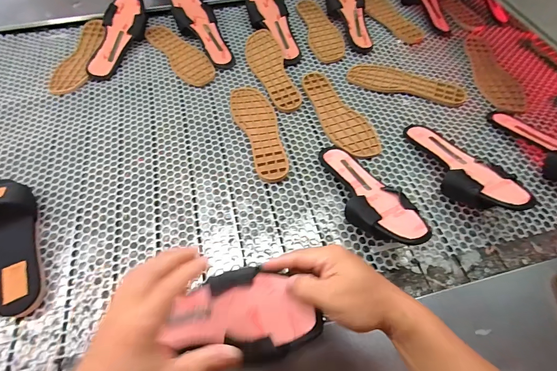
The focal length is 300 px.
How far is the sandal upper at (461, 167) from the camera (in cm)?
53.4
